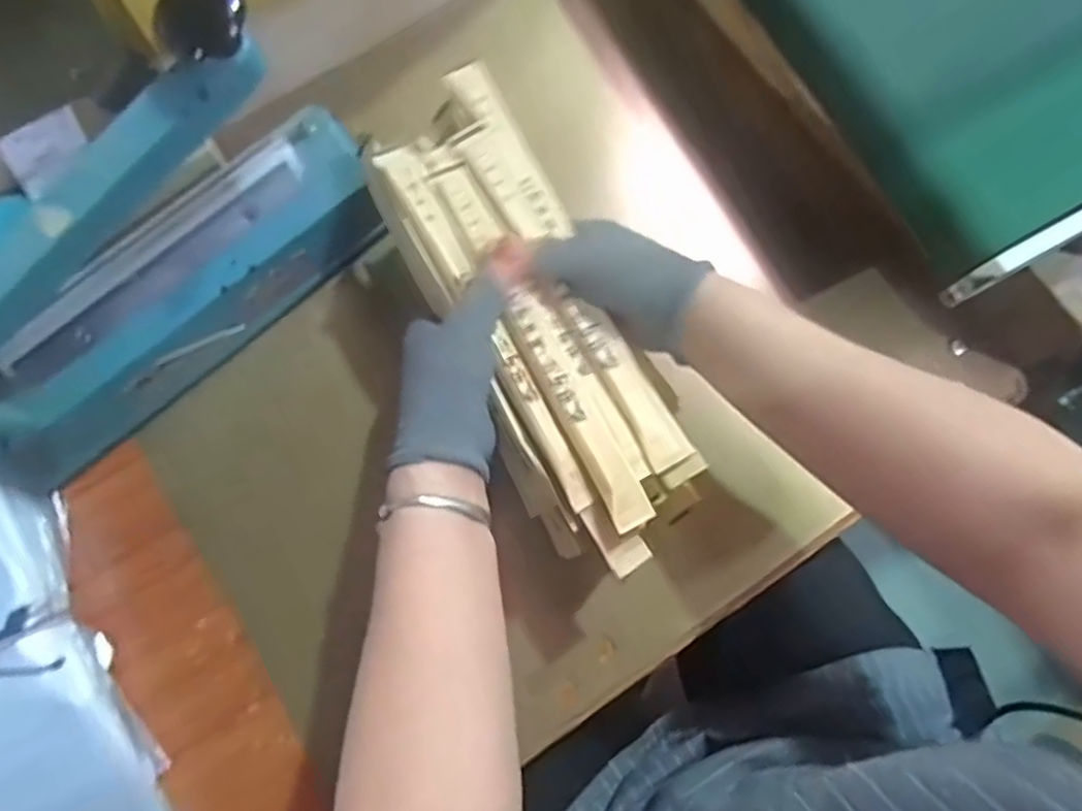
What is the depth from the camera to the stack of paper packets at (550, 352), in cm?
40.1
